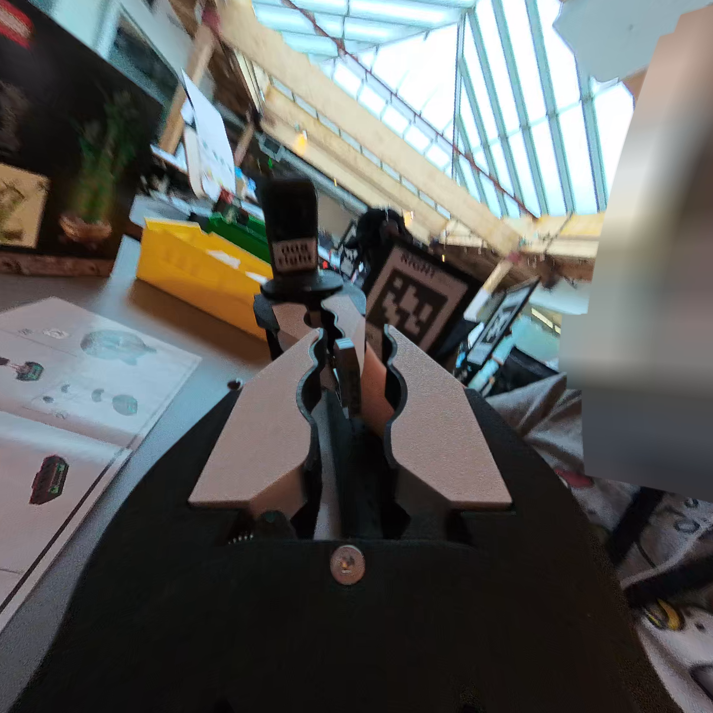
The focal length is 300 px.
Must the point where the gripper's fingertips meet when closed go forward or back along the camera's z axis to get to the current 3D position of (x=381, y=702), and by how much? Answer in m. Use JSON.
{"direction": "back", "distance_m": 0.115}

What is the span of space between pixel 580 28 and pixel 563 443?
250.3cm

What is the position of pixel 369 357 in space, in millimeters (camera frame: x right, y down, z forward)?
(19, 1, 453)

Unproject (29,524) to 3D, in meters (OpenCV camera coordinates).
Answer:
(-0.185, 0.095, 0.170)

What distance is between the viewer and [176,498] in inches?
2.54

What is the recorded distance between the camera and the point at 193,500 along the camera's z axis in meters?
0.06

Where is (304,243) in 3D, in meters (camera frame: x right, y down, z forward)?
(-0.047, -0.103, 0.270)

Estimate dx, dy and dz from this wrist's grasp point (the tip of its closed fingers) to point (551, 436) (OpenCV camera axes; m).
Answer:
(0.233, 0.109, 0.203)

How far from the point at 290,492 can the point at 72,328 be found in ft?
1.30

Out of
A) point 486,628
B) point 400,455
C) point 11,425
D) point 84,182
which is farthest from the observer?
point 84,182

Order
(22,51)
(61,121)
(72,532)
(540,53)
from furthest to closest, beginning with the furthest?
(540,53)
(61,121)
(22,51)
(72,532)

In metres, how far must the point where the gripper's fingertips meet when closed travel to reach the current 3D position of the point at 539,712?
0.13

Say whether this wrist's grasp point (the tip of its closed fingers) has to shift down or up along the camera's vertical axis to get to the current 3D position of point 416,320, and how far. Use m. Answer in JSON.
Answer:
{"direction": "up", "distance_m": 0.073}

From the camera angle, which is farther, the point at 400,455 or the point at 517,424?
the point at 517,424

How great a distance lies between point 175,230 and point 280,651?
70.1 centimetres

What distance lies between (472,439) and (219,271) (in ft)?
1.78

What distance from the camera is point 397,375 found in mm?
100

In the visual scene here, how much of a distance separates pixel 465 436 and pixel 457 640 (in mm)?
43

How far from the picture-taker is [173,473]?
0.07m

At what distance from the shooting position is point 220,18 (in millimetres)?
4568

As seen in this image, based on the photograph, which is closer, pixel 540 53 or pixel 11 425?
pixel 11 425

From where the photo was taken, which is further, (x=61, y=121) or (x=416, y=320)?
(x=416, y=320)

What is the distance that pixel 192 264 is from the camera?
1.677 ft

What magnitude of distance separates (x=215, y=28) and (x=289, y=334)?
274.32 inches

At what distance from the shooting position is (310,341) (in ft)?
0.39

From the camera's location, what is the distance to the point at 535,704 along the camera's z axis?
37 mm

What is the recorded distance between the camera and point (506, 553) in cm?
5.5
